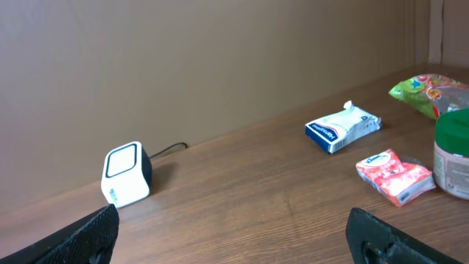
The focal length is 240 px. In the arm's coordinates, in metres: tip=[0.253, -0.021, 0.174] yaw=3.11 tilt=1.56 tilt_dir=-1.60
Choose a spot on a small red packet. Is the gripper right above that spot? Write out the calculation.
Small red packet: pixel (401, 180)
Going straight down, the gripper lands: below the image
Gap right in the image ≈ 0.159 m
Gap up in the image ≈ 0.161 m
Image right, in the arm's axes = (cos(yaw), sin(yaw)) = (cos(3.11), sin(3.11)) = (-1.000, 0.032)
Image up, in the arm's axes = (-sin(yaw), cos(yaw)) = (-0.032, -1.000)
Move = gap right × image right + gap up × image up = 0.159 × (-1.000, 0.032) + 0.161 × (-0.032, -1.000) = (-0.164, -0.156) m
Goal = tip + move = (0.253, -0.021) + (-0.164, -0.156) = (0.089, -0.177) m
Length of the move = √((-0.164)² + (-0.156)²) = 0.226 m
Lined up (within 0.02 m)? 0.226 ≥ 0.02, so no
